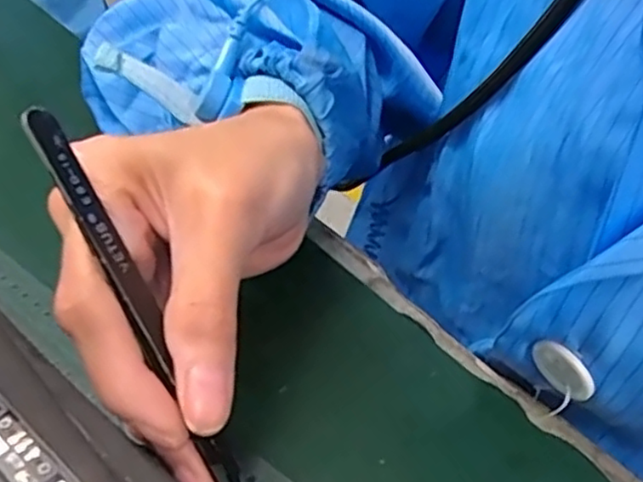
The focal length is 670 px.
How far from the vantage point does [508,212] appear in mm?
214

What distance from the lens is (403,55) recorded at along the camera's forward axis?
10.90 inches

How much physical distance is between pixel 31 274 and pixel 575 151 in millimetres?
181

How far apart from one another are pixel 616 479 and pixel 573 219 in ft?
0.26

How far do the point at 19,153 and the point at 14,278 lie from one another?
0.07 meters

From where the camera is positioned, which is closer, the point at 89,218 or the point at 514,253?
the point at 89,218

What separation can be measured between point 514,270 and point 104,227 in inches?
5.12

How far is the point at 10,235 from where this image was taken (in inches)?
9.85

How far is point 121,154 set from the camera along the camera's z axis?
17.3 centimetres

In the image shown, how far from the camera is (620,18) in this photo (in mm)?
174

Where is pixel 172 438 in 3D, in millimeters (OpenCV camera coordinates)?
(-34, 46, 156)

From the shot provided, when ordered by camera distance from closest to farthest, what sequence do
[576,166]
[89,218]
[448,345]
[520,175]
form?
[89,218] → [576,166] → [520,175] → [448,345]

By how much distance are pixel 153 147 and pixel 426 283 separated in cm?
14.1

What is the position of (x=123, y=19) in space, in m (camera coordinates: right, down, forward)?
(-0.075, -0.084, 0.264)

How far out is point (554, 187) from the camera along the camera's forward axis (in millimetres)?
191

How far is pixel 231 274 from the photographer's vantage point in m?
0.17

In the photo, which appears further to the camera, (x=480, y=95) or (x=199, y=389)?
(x=480, y=95)

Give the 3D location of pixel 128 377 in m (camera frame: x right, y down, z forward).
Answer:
(-0.044, 0.031, 0.154)

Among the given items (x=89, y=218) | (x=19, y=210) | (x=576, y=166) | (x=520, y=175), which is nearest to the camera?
(x=89, y=218)

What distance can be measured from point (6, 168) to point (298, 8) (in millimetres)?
133

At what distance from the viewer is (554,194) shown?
192mm

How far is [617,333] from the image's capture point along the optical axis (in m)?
0.17
